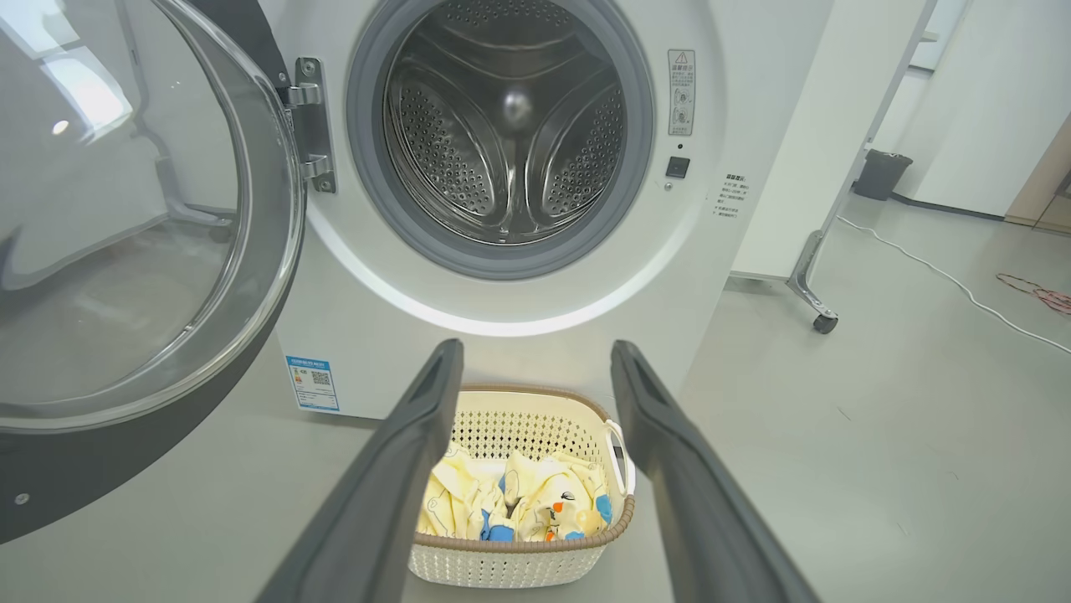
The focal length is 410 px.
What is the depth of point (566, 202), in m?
0.498
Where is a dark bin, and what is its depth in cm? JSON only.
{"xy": [883, 175], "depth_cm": 238.0}
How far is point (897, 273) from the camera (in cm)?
155.4
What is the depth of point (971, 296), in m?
1.440
